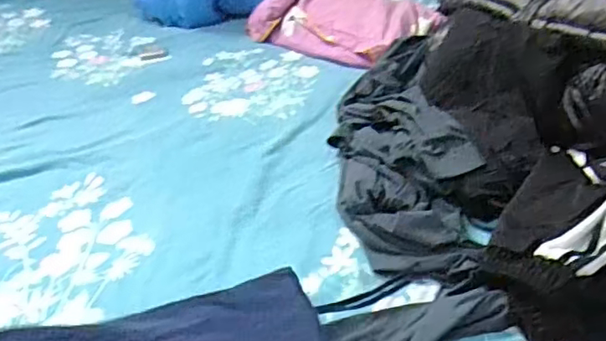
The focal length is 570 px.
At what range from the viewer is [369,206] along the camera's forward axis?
0.622 m

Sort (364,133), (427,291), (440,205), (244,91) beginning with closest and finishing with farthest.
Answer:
(427,291), (440,205), (364,133), (244,91)

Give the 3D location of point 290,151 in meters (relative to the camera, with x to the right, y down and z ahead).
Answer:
(-0.019, -0.028, 0.840)

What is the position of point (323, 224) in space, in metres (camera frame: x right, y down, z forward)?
(0.024, 0.063, 0.680)

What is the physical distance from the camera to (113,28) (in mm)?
1409

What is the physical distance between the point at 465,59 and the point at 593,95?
169 millimetres

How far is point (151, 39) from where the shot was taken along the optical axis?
134.2 centimetres

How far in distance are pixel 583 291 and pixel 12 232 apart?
0.660 m

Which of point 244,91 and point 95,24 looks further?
point 95,24

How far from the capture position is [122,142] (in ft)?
3.006

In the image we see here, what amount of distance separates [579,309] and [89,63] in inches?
41.54

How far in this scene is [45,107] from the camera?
1.060 meters

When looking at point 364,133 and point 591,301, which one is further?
point 364,133

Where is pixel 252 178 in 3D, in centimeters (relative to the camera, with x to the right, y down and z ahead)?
(-6.9, 1.0, 79.0)

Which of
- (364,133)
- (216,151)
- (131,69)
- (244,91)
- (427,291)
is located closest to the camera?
(427,291)

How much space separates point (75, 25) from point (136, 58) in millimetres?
301

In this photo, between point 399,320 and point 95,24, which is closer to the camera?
point 399,320

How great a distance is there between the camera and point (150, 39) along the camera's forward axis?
1.343 metres

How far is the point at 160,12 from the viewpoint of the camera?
1417mm

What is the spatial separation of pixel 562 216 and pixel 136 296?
0.440 m

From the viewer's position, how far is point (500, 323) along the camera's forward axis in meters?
0.507

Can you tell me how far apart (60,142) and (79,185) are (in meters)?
0.175

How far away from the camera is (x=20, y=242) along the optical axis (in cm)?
71.4
